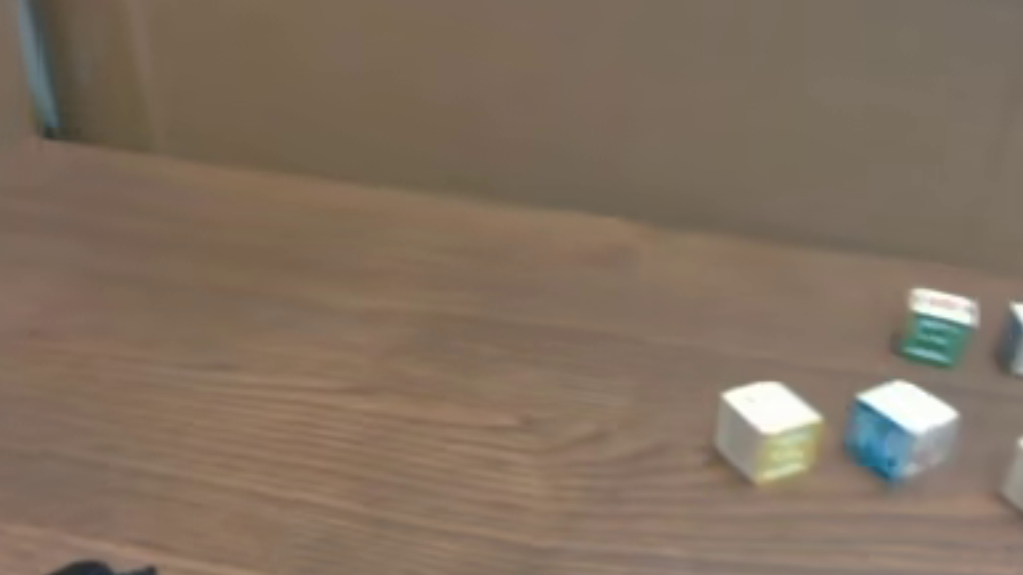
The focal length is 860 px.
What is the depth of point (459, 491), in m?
0.361
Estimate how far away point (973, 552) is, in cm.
34.9
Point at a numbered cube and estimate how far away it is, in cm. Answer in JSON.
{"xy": [905, 425], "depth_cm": 37.4}
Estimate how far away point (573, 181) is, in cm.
64.5
